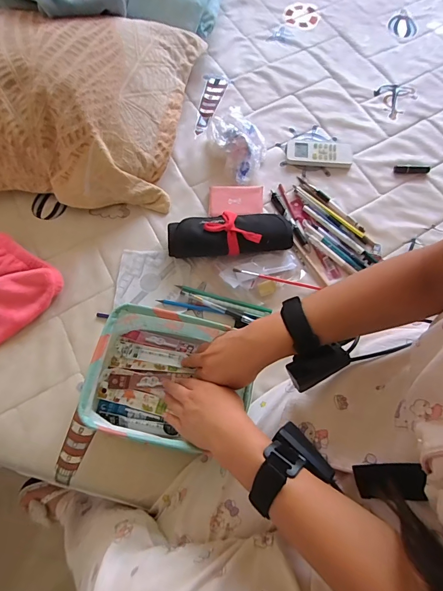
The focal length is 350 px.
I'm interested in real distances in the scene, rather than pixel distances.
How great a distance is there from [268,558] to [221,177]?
23.75 inches

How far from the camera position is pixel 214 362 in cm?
43.6

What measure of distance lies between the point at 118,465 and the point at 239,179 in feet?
1.730

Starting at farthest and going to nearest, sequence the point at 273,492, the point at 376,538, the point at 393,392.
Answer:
the point at 393,392, the point at 273,492, the point at 376,538

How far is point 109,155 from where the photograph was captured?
23.32 inches

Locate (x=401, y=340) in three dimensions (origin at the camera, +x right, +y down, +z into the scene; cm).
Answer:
(22.3, 5.5, 43.4)

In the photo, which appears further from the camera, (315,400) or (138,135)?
(138,135)

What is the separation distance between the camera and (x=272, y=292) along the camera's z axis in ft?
1.963

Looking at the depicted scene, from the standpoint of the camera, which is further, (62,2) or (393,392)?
(62,2)

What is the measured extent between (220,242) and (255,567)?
17.25 inches

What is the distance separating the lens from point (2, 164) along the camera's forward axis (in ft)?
2.025

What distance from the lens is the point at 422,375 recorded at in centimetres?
29.8

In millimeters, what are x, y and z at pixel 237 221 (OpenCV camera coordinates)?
(27, -127, 603)

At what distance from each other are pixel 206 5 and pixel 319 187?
18.91 inches

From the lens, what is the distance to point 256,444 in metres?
0.345

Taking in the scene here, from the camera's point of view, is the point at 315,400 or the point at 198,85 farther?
the point at 198,85

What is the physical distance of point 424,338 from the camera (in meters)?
0.310

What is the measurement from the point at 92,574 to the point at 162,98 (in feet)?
2.456

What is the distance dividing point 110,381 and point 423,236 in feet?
1.967

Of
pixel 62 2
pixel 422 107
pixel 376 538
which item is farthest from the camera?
pixel 422 107

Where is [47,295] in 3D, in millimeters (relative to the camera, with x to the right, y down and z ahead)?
(-287, 0, 581)

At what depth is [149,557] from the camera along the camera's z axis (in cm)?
38.7

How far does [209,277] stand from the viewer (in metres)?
0.609
